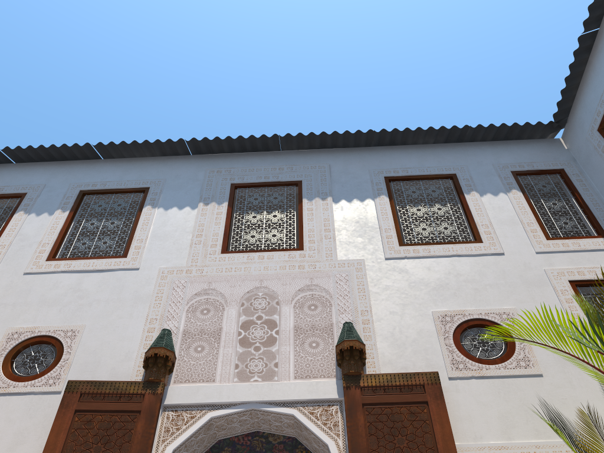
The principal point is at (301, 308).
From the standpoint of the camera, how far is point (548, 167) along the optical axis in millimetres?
4637

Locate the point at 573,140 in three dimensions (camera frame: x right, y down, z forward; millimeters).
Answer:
(2500, -1544, 4765)

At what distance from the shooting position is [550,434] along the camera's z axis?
9.39ft

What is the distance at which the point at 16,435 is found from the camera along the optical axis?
3.01 metres

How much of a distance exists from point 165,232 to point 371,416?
93.3 inches

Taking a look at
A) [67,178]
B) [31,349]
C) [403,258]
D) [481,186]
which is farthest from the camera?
[67,178]

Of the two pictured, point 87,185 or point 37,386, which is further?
point 87,185

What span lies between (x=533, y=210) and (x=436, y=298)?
1358 millimetres

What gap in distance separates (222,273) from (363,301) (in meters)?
1.08

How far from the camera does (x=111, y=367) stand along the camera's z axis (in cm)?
332

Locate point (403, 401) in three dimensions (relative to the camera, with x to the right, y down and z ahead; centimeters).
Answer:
(58, 54, 296)

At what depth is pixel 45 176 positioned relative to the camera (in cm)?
492

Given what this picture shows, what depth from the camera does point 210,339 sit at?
135 inches

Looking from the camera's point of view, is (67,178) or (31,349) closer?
(31,349)

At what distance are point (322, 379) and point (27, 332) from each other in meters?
2.07

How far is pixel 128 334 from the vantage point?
11.5 ft

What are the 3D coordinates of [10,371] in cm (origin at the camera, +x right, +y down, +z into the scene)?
(-188, 41, 333)

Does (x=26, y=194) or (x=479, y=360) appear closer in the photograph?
(x=479, y=360)

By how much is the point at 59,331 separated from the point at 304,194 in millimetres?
2262

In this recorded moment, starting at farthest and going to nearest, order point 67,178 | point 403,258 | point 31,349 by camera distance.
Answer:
point 67,178, point 403,258, point 31,349

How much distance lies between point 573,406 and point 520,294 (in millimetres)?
914

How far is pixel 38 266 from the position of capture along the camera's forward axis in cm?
402

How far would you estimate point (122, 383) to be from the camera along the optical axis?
311cm
